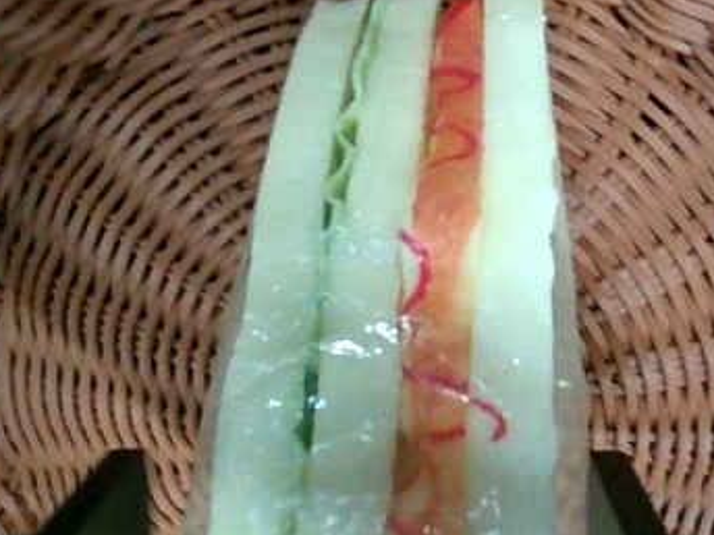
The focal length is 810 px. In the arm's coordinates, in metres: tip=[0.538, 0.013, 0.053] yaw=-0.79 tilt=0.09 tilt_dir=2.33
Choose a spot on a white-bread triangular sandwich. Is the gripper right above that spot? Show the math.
White-bread triangular sandwich: at (395, 397)
Going straight down, the gripper lands at: (382, 477)
Gap right in the picture ≈ 0.010 m
Gap up in the picture ≈ 0.035 m
Picture right, in the arm's axes = (cos(yaw), sin(yaw)) = (cos(-0.79), sin(-0.79)) = (0.704, -0.710)
Picture up, in the arm's axes = (-sin(yaw), cos(yaw)) = (0.710, 0.704)
Move = gap right · picture right + gap up · picture up = 0.010 · (0.704, -0.710) + 0.035 · (0.710, 0.704) = (0.032, 0.018) m
Target = tip + move = (0.538, 0.013) + (0.032, 0.018) = (0.570, 0.031) m
Length of the move = √(0.032² + 0.018²) = 0.037 m
Lined up (within 0.02 m)? 0.037 ≥ 0.02, so no
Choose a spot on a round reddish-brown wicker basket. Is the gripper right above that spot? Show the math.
Round reddish-brown wicker basket: at (21, 233)
Going straight down, the gripper lands at: (382, 477)
Gap right in the picture ≈ -0.097 m
Gap up in the picture ≈ 0.043 m
Picture right, in the arm's axes = (cos(yaw), sin(yaw)) = (cos(-0.79), sin(-0.79)) = (0.704, -0.710)
Picture up, in the arm's axes = (-sin(yaw), cos(yaw)) = (0.710, 0.704)
Move = gap right · picture right + gap up · picture up = -0.097 · (0.704, -0.710) + 0.043 · (0.710, 0.704) = (-0.038, 0.099) m
Target = tip + move = (0.538, 0.013) + (-0.038, 0.099) = (0.500, 0.112) m
Length of the move = √((-0.038)² + 0.099²) = 0.106 m
Lined up (within 0.02 m)? 0.106 ≥ 0.02, so no
